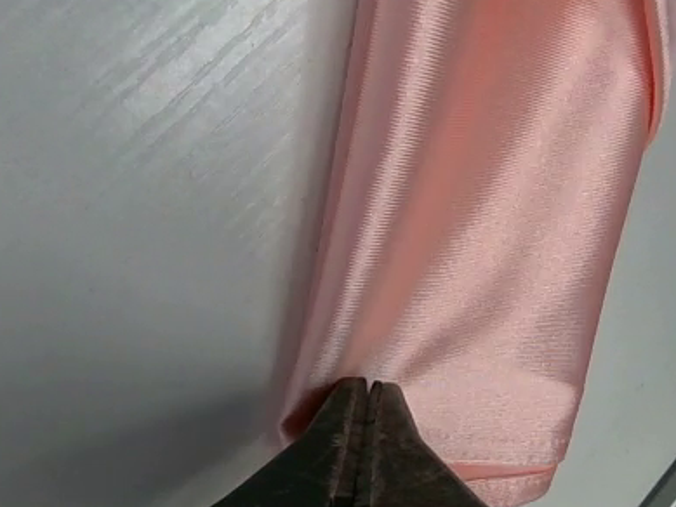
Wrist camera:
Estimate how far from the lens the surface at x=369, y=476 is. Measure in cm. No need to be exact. 9 centimetres
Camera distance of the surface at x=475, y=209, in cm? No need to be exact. 15 centimetres
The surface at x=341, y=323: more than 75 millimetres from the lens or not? yes
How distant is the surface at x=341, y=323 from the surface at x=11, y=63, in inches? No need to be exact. 3 inches
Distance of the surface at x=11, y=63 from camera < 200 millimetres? yes
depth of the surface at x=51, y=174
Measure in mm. 101 millimetres
